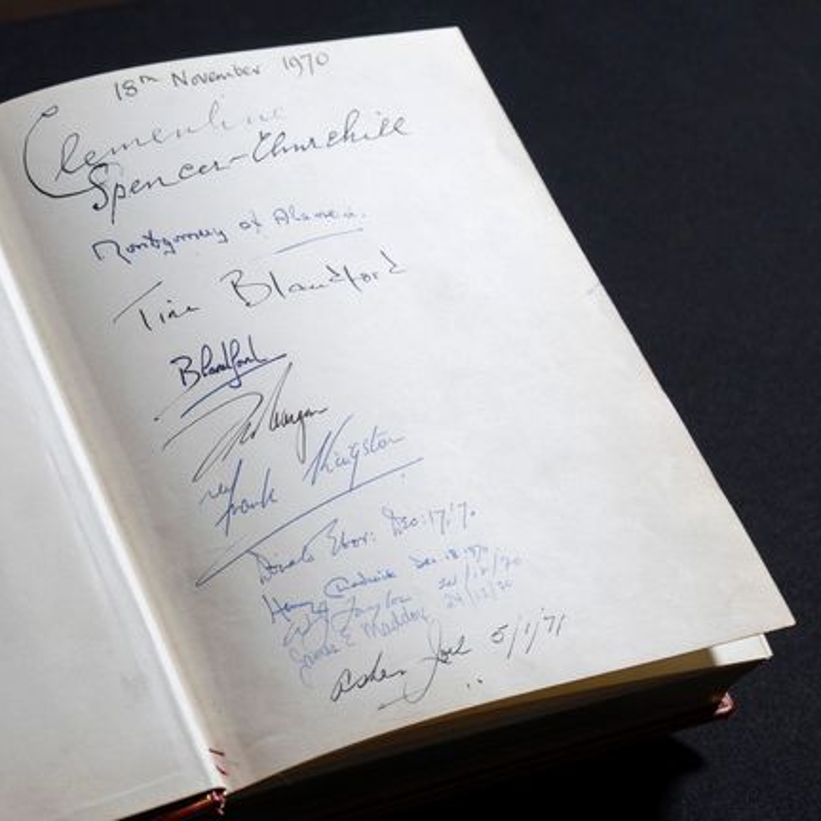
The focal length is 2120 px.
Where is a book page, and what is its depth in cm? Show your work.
Pixel: (356, 390)
Endpoints: (82, 82), (601, 669)
Apparent size = √((601 - 82)² + (669 - 82)²) = 784 px
Real size ≈ 21.7 cm
Distance = focal length × real size / apparent size = 2120 × 21.7 / 784 = 58.7 cm
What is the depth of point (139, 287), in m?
0.59
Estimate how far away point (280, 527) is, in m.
0.57
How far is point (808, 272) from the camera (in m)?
0.73
